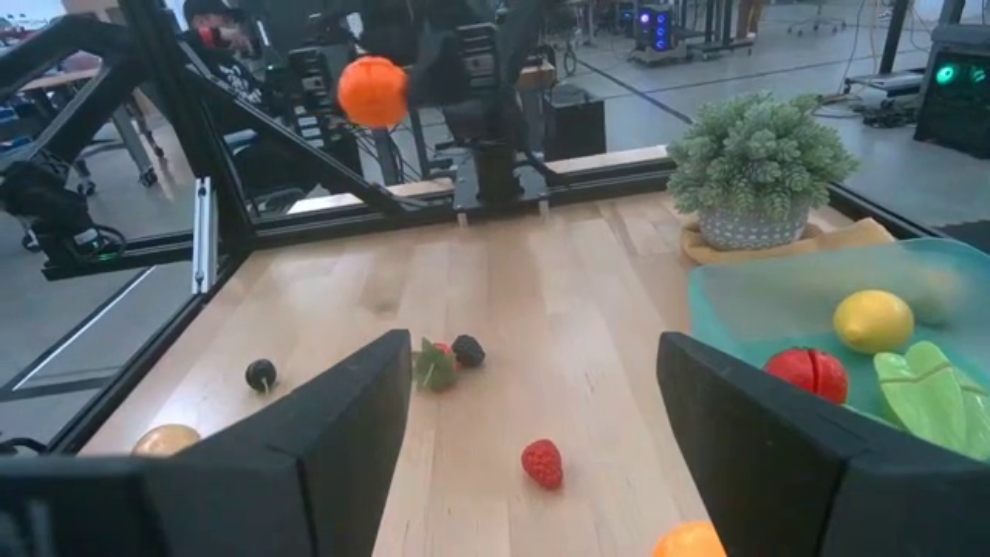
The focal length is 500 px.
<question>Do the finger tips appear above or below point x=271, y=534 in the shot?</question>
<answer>The finger tips appear above point x=271, y=534 in the shot.</answer>
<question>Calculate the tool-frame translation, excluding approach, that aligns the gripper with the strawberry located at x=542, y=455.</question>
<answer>You'd move 0.018 meters right and 0.150 meters down.</answer>
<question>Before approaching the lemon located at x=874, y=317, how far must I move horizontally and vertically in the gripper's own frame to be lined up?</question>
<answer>You'd move 0.244 meters right and 0.088 meters down.</answer>
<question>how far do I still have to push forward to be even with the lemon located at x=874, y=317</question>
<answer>0.203 meters or so.</answer>
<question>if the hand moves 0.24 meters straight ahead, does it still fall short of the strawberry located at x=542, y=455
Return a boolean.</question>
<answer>False</answer>
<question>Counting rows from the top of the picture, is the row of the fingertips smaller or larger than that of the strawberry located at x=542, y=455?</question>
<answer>The row number is smaller for the fingertips.</answer>
